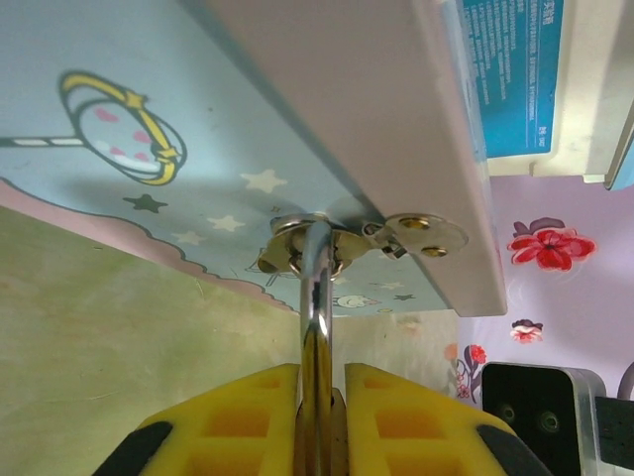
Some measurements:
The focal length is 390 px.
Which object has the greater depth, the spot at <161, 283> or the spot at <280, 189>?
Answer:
the spot at <161, 283>
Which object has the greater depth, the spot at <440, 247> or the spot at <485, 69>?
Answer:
the spot at <485, 69>
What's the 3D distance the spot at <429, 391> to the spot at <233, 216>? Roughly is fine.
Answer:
50 millimetres
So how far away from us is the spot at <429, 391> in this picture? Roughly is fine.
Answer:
75 millimetres
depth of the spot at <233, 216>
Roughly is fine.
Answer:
71 millimetres
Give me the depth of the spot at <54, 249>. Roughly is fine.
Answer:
85 millimetres
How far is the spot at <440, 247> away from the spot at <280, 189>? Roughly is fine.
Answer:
33 millimetres
